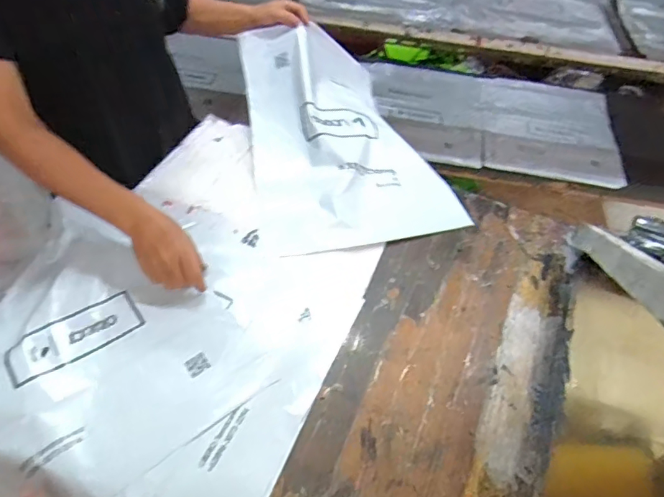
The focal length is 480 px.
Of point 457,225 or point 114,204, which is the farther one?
point 457,225

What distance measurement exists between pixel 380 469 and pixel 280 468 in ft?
0.425

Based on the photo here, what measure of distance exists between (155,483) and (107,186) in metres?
0.406

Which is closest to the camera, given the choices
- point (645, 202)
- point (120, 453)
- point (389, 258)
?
point (120, 453)

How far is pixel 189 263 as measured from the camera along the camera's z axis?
0.733 metres

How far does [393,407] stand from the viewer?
0.674 m

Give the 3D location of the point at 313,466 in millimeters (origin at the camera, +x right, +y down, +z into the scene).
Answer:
(-24, 281, 619)

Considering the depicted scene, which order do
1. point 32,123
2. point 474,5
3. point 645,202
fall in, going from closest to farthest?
1. point 32,123
2. point 474,5
3. point 645,202

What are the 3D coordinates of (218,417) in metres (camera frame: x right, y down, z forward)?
(-0.151, 0.226, 0.641)

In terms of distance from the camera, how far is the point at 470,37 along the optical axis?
1278 mm

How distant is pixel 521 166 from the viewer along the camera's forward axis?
1.650 m

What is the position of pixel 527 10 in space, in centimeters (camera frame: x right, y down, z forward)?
(56.8, -69.0, 139.4)

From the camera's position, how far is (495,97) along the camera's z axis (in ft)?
5.993

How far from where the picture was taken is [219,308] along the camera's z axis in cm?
74.7

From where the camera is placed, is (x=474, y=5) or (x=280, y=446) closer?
(x=280, y=446)

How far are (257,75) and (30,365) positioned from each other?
2.170 ft

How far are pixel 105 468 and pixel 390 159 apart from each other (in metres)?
0.723

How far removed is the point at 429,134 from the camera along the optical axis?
161.3cm

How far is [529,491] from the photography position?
0.617 m

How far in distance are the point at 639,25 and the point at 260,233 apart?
126.6 centimetres

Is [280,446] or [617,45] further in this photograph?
[617,45]

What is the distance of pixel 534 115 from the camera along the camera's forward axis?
1.724m

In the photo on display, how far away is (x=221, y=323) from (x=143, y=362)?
0.120 metres
